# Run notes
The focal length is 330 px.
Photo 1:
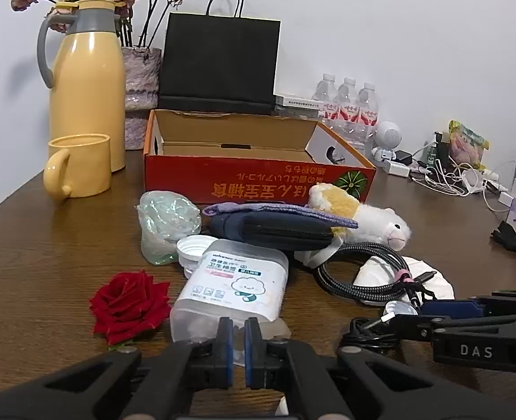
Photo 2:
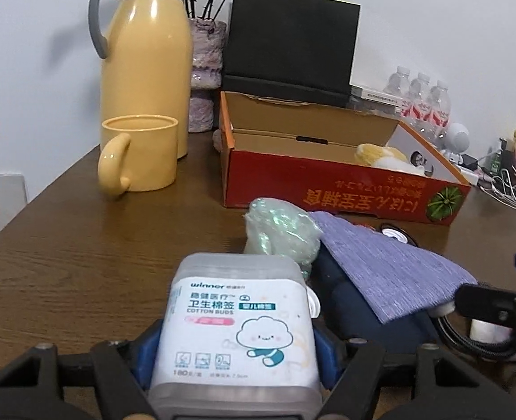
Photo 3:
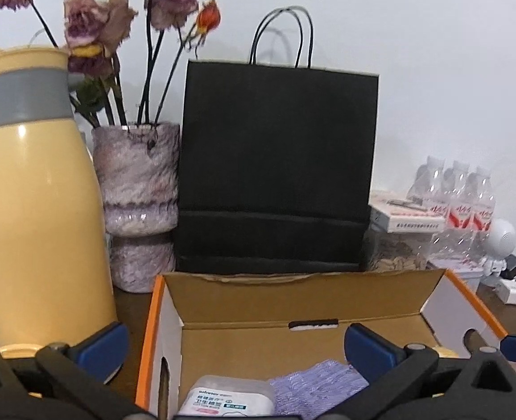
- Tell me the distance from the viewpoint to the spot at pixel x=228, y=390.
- ~21.1cm.
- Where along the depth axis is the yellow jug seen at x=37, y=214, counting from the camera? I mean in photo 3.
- ~20.7cm.
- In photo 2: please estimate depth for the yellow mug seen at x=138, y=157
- ~35.4cm.
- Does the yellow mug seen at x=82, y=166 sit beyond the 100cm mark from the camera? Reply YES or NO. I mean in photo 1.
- NO.
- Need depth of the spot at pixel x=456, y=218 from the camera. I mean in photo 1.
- ~55.1cm.
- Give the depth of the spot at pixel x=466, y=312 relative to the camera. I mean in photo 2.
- ~15.5cm.
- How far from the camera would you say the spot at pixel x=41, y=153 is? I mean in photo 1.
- ~76.6cm.
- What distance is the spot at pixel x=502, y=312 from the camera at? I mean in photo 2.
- ~13.2cm.
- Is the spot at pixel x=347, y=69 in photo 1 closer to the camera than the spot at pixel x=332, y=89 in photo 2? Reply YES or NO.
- NO.
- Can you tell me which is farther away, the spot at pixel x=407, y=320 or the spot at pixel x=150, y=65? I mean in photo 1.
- The spot at pixel x=150, y=65.
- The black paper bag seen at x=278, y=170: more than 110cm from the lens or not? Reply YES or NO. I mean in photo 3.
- NO.
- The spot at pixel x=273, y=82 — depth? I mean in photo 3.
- ~40.3cm.
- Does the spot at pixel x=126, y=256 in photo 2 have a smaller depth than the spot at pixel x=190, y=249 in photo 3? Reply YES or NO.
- YES.
